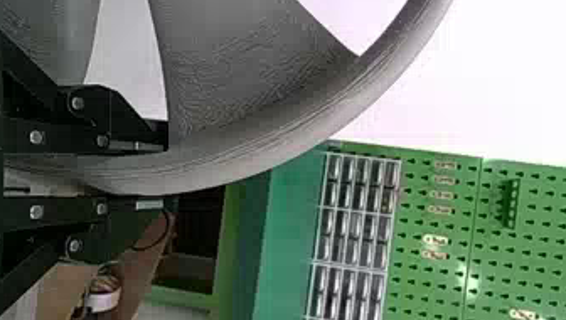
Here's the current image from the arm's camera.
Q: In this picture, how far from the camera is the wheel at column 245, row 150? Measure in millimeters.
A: 124 millimeters
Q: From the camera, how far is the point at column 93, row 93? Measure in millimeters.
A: 120 millimeters
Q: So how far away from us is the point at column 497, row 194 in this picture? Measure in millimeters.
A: 1127 millimeters
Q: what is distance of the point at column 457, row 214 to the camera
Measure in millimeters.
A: 1146 millimeters
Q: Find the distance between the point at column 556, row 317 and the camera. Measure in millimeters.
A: 1060 millimeters
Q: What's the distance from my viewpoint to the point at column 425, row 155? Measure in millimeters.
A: 1181 millimeters
